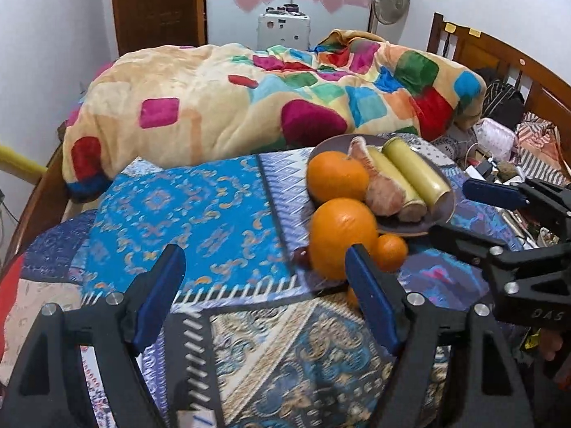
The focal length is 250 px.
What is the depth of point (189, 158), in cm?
47.6
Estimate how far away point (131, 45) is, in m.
2.065
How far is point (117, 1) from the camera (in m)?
1.699
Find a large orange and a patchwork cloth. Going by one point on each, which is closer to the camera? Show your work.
Large orange: pixel (341, 223), depth: about 17.5 cm
Patchwork cloth: pixel (172, 106), depth: about 51.1 cm
Depths: 17.5 < 51.1
Answer: large orange
